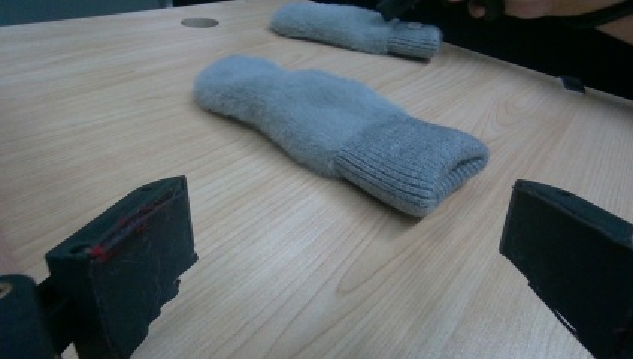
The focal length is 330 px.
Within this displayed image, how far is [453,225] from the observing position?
0.615 feet

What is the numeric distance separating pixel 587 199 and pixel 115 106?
351mm

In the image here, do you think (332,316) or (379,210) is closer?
(332,316)

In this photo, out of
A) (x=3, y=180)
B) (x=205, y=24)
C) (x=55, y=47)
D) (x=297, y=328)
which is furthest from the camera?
(x=205, y=24)

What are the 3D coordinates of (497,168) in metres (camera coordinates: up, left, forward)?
(0.009, -0.134, 0.238)

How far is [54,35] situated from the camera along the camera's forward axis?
36.0cm

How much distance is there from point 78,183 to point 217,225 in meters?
0.09

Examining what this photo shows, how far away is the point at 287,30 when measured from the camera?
0.42 m

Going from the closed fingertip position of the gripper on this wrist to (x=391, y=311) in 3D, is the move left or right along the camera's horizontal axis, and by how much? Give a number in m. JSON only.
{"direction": "right", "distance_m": 0.023}

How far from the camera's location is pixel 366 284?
0.15 meters

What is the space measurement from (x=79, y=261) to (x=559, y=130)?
0.36 metres

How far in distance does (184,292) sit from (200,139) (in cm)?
12.2

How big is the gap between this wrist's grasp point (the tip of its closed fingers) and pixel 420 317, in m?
0.07

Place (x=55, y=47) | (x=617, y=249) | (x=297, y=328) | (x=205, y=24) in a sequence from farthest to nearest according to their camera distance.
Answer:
(x=205, y=24), (x=55, y=47), (x=297, y=328), (x=617, y=249)

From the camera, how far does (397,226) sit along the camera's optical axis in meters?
0.18

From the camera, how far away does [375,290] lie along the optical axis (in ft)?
0.49

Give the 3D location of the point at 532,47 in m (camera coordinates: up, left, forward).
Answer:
(0.189, -0.307, 0.458)

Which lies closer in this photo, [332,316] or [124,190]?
[332,316]

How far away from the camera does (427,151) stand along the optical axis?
179 millimetres

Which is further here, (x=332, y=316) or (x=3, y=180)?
(x=3, y=180)

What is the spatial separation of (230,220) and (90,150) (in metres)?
0.12

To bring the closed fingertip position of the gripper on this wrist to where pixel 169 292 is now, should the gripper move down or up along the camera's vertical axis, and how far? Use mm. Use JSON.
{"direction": "down", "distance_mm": 20}

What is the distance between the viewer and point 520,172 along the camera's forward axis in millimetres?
236

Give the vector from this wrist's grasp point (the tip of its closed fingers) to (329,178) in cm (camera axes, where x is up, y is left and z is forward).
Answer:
(0.8, 0.2, 9.6)

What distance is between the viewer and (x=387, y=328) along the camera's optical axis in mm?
136

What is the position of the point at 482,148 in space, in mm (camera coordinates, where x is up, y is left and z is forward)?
(19, -100, 195)

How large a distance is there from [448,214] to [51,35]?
44.9 cm
